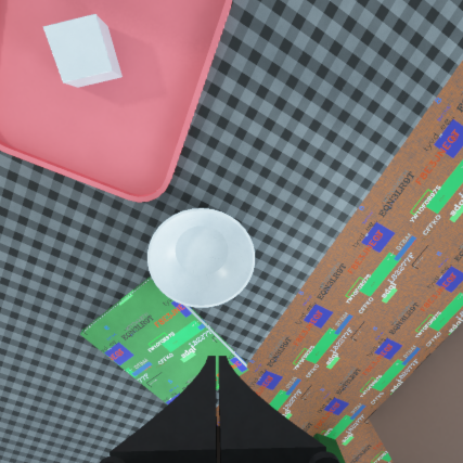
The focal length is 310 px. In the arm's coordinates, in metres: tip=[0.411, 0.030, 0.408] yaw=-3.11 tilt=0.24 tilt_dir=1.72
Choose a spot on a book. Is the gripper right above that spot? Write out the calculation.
Book: pixel (158, 341)
Spot straight below the gripper: (207, 196)
Error right in the image ≈ -0.078 m
Error up in the image ≈ -0.211 m
Image right, in the arm's axes = (cos(yaw), sin(yaw)) = (cos(-3.11), sin(-3.11)) = (-1.000, -0.032)
Image up, in the arm's axes = (-sin(yaw), cos(yaw)) = (0.032, -1.000)
Move = error right * image right + error up * image up = -0.078 * (-1.000, -0.032) + (-0.211) * (0.032, -1.000) = (0.071, 0.213) m
Target = tip + move = (0.411, 0.030) + (0.071, 0.213) = (0.482, 0.243) m
Length of the move = sqrt(0.071^2 + 0.213^2) = 0.225 m
Lined up (within 0.02 m)? 0.225 >= 0.02, so no
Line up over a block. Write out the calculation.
Block: pixel (84, 51)
Spot straight below the gripper: (207, 196)
Error right in the image ≈ -0.112 m
Error up in the image ≈ 0.144 m
Image right, in the arm's axes = (cos(yaw), sin(yaw)) = (cos(-3.11), sin(-3.11)) = (-1.000, -0.032)
Image up, in the arm's axes = (-sin(yaw), cos(yaw)) = (0.032, -1.000)
Move = error right * image right + error up * image up = -0.112 * (-1.000, -0.032) + 0.144 * (0.032, -1.000) = (0.117, -0.140) m
Target = tip + move = (0.411, 0.030) + (0.117, -0.140) = (0.528, -0.110) m
Length of the move = sqrt(0.117^2 + (-0.140)^2) = 0.182 m
Lined up before the move (within 0.02 m)? 0.182 >= 0.02, so no
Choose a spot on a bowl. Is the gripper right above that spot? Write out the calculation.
Bowl: pixel (201, 257)
Spot straight below the gripper: (207, 196)
Error right in the image ≈ -0.011 m
Error up in the image ≈ -0.082 m
Image right, in the arm's axes = (cos(yaw), sin(yaw)) = (cos(-3.11), sin(-3.11)) = (-1.000, -0.032)
Image up, in the arm's axes = (-sin(yaw), cos(yaw)) = (0.032, -1.000)
Move = error right * image right + error up * image up = -0.011 * (-1.000, -0.032) + (-0.082) * (0.032, -1.000) = (0.008, 0.082) m
Target = tip + move = (0.411, 0.030) + (0.008, 0.082) = (0.419, 0.112) m
Length of the move = sqrt(0.008^2 + 0.082^2) = 0.082 m
Lined up (within 0.02 m)? 0.082 >= 0.02, so no
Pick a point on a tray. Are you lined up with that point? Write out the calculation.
Tray: pixel (106, 117)
Spot straight below the gripper: (207, 196)
Error right in the image ≈ -0.110 m
Error up in the image ≈ 0.090 m
Image right, in the arm's axes = (cos(yaw), sin(yaw)) = (cos(-3.11), sin(-3.11)) = (-1.000, -0.032)
Image up, in the arm's axes = (-sin(yaw), cos(yaw)) = (0.032, -1.000)
Move = error right * image right + error up * image up = -0.110 * (-1.000, -0.032) + 0.090 * (0.032, -1.000) = (0.113, -0.086) m
Target = tip + move = (0.411, 0.030) + (0.113, -0.086) = (0.524, -0.056) m
Length of the move = sqrt(0.113^2 + (-0.086)^2) = 0.142 m
Lined up (within 0.02 m)? 0.142 >= 0.02, so no
